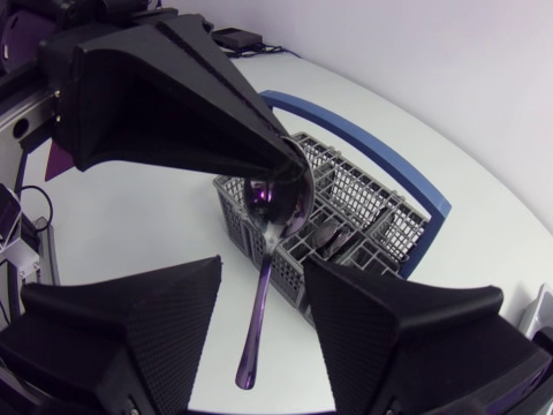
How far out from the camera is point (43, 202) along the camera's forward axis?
0.414m

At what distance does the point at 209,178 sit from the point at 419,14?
63.0 centimetres

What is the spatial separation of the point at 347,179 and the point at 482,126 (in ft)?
1.579

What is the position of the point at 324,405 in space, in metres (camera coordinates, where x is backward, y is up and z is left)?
(-0.241, -0.233, -0.058)

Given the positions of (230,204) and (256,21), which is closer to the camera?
(230,204)

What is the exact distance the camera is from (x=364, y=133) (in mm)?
189

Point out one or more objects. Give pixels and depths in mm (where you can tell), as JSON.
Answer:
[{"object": "basket", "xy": [361, 210], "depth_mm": 269}, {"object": "metal spoon", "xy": [258, 302]}]

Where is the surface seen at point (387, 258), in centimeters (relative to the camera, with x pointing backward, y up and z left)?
(-23.0, -4.9, -10.5)

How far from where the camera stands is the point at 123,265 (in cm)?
34.6

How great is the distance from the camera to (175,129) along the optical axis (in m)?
0.087

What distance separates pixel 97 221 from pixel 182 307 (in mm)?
423

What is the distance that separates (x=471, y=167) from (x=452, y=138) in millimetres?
111

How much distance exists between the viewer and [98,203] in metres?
0.418

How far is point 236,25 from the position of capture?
103.2 centimetres

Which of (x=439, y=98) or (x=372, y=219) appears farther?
(x=439, y=98)

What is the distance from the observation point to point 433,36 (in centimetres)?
44.8

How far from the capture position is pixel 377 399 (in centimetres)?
5.3

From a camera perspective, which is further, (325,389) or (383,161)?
(325,389)
